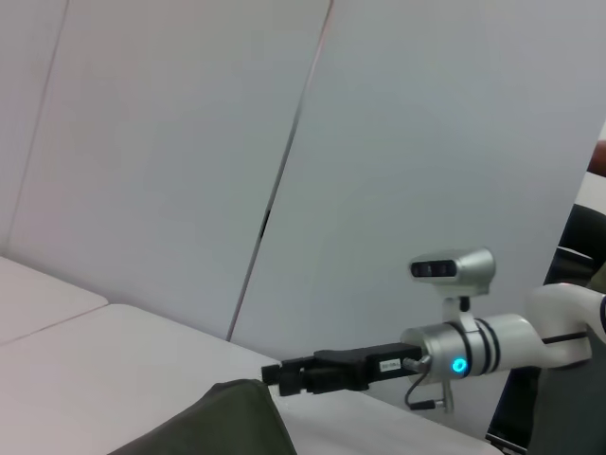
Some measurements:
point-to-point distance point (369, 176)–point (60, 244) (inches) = 18.6
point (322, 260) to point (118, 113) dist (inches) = 14.2
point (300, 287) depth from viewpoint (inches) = 32.1
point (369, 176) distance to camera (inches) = 30.8
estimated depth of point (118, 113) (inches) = 32.9
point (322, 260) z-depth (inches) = 31.8
